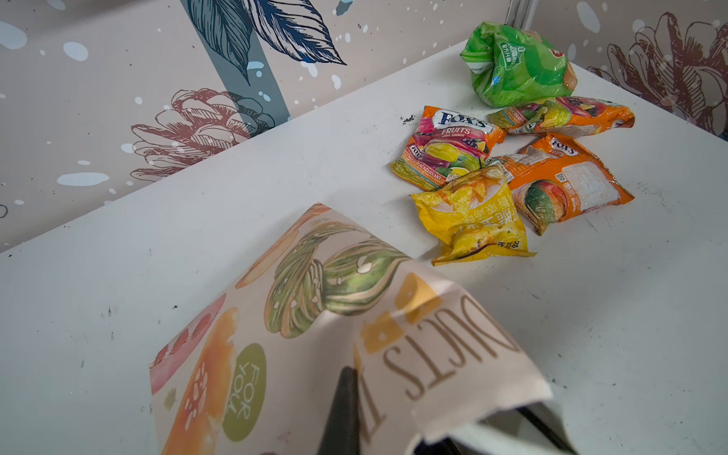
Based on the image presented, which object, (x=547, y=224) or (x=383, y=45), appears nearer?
(x=547, y=224)

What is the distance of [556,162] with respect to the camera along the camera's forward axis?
37.0 centimetres

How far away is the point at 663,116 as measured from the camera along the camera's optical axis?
44.8 centimetres

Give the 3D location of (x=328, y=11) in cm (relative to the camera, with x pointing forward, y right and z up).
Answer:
(47.8, -6.2, 35.2)

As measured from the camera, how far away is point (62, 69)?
1.198ft

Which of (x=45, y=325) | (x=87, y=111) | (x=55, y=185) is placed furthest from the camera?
(x=55, y=185)

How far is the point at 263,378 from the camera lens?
12.7 cm

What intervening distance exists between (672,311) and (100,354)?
67.2 centimetres

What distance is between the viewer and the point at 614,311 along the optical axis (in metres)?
0.317

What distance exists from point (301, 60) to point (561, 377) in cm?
57.5

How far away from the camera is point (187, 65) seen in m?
0.432

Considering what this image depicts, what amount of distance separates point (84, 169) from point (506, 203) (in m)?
0.652

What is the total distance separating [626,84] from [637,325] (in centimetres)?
46.9

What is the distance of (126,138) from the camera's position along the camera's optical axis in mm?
456

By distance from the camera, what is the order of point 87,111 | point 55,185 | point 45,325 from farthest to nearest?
point 55,185, point 87,111, point 45,325

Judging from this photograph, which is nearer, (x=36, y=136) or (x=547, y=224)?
(x=547, y=224)

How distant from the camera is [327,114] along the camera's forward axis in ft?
1.799

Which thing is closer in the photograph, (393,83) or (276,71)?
(276,71)

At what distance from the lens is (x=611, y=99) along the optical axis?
0.480m

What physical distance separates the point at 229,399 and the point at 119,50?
487 millimetres

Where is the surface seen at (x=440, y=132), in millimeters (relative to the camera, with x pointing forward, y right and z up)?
(447, 121, 142)

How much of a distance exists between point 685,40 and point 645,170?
23.0 centimetres

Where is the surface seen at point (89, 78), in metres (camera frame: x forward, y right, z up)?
(0.385, -0.395, 0.200)
